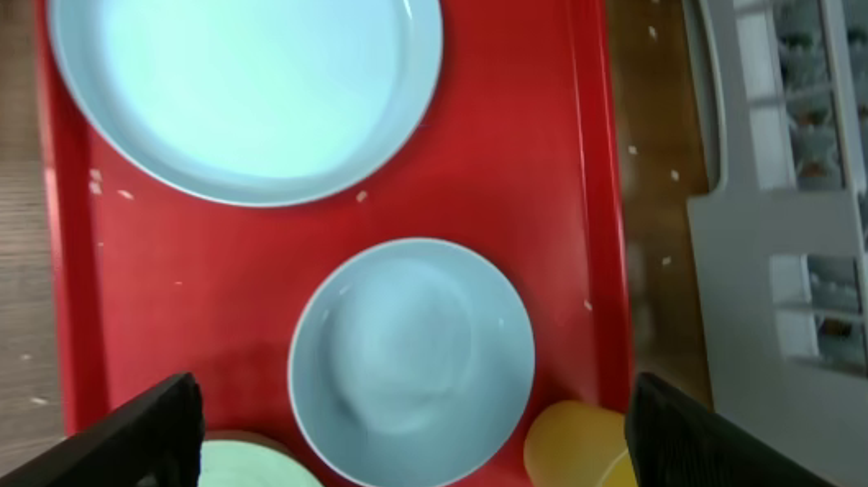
Relative to the plate at (x=248, y=35), the bowl at (x=412, y=343) is on the right in the image.
Vertical direction of the plate at (x=248, y=35) from the bowl at (x=412, y=343) in the frame: up
